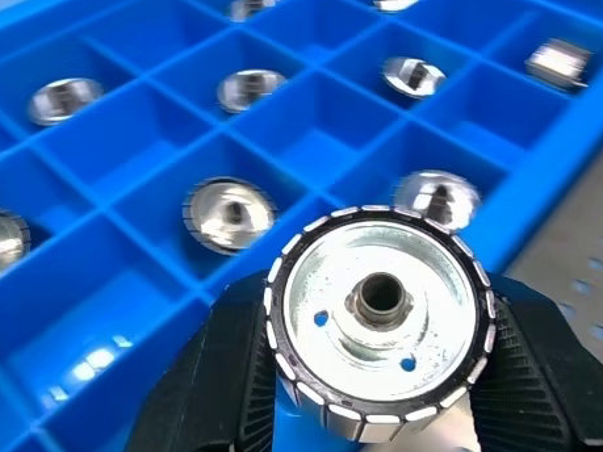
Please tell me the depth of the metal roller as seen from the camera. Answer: 81 millimetres
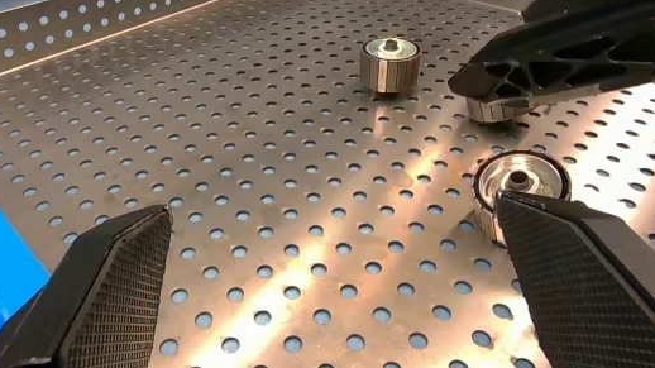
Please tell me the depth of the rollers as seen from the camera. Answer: 289 millimetres
